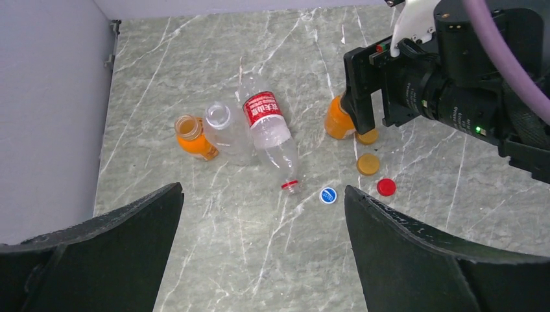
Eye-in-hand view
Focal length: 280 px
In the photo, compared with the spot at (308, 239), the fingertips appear higher.
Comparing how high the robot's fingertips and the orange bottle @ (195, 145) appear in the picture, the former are lower.
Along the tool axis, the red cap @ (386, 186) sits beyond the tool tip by 200 millimeters.
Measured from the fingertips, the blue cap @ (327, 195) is 371 millimeters away.
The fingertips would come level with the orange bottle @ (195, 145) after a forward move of 231 millimeters.
